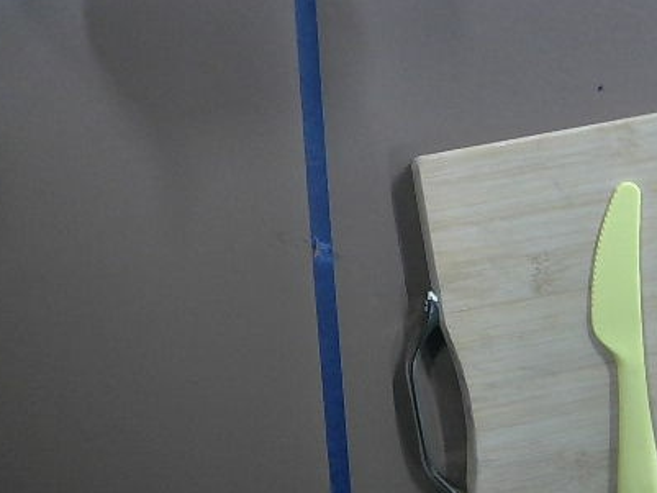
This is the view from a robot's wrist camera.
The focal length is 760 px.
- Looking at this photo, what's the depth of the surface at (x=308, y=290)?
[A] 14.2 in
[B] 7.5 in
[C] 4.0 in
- A
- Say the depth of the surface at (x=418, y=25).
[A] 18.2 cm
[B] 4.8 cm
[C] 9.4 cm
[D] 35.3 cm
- D
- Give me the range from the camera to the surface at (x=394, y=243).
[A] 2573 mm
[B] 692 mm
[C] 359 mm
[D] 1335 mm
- C
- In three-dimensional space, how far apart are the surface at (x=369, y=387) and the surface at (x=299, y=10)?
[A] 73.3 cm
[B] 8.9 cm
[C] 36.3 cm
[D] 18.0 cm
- D
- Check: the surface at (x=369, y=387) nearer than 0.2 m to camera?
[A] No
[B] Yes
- A
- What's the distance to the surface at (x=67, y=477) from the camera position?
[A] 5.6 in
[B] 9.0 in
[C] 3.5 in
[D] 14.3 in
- D
